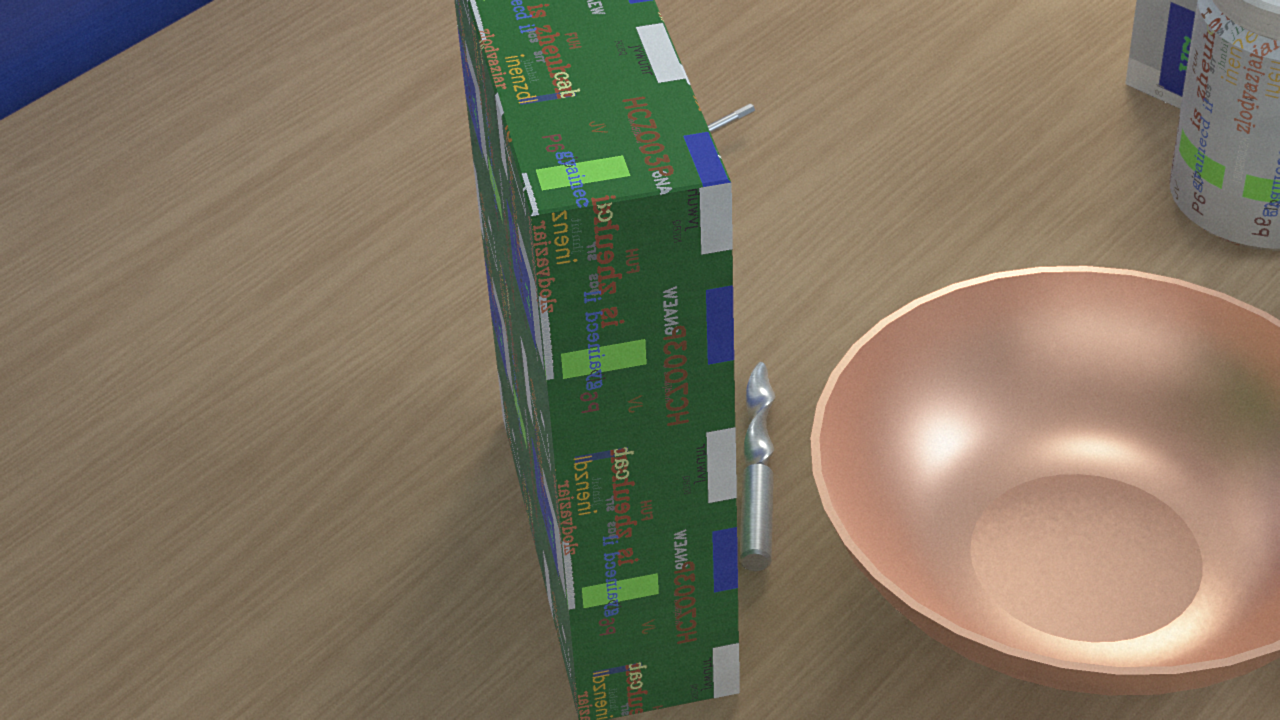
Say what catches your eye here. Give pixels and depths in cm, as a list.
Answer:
- bowl (1067,476): 78.2 cm

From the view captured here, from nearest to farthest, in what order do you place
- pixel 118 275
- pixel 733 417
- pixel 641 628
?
pixel 733 417 → pixel 641 628 → pixel 118 275

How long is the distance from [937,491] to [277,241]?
31.4 centimetres

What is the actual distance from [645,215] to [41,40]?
1.765 feet

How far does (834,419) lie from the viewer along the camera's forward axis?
0.746 m

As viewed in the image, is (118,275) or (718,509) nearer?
(718,509)

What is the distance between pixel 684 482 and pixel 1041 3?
470 mm

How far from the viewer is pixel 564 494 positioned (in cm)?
63.7

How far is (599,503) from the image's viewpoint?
64.3 centimetres

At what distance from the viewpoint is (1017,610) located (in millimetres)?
735

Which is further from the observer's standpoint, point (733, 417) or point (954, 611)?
point (954, 611)

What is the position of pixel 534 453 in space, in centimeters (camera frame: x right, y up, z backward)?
(-3.5, -3.1, -69.8)

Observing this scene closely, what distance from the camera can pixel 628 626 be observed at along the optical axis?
2.240 feet

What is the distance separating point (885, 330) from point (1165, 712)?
16.7 cm

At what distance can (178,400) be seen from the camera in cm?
83.9

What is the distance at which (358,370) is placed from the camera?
848mm

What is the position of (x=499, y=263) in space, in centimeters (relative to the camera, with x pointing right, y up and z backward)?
(-4.6, 3.2, -70.3)

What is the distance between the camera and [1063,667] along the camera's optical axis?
0.649 metres
